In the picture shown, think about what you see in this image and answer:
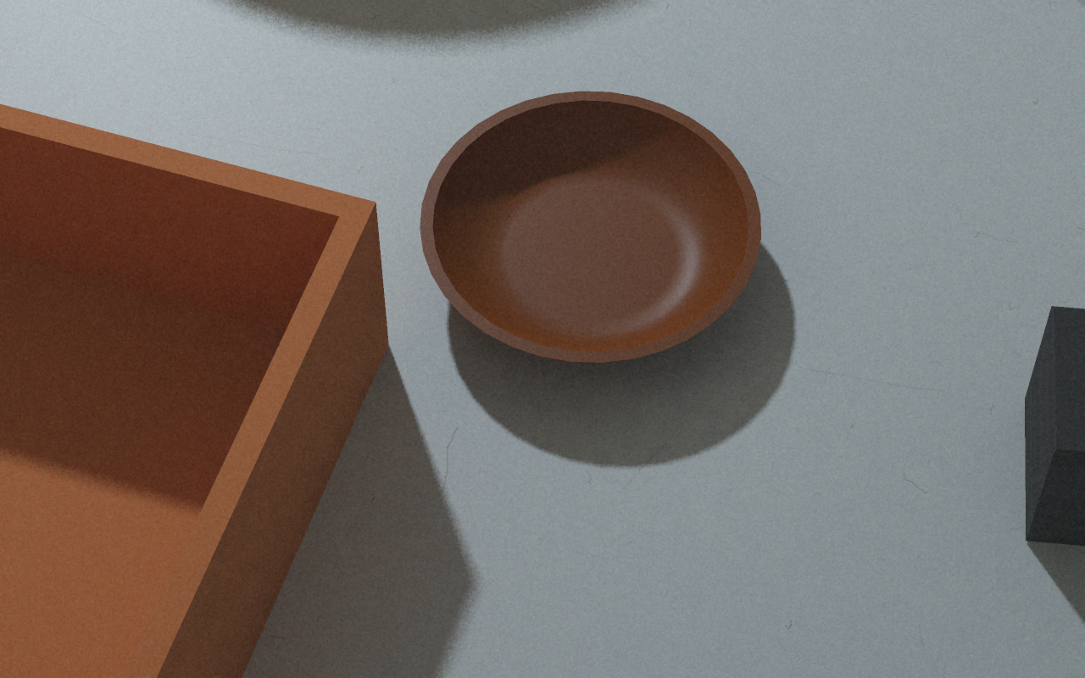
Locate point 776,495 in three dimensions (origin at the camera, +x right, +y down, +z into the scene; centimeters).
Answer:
(5.2, 3.5, 55.5)

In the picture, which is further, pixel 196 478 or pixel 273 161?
pixel 273 161

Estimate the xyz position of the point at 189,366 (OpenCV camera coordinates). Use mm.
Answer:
(-81, 6, 571)

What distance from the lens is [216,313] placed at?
0.580 metres

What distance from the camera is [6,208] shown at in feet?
1.880

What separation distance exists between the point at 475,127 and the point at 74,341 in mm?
107

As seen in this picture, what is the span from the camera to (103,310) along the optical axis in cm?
58.0

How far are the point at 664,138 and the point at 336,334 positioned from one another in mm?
110

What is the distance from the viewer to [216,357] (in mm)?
573

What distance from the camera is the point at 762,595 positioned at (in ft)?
1.775

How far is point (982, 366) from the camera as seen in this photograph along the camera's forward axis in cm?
57.5

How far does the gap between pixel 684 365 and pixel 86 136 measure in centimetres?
14.5

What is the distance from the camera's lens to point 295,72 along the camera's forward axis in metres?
0.626

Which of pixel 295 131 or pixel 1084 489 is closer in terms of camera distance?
pixel 1084 489

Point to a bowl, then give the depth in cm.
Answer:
[590, 226], 59.3 cm

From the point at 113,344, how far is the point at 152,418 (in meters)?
0.023

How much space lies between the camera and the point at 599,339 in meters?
0.573

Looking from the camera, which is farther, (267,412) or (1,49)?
(1,49)
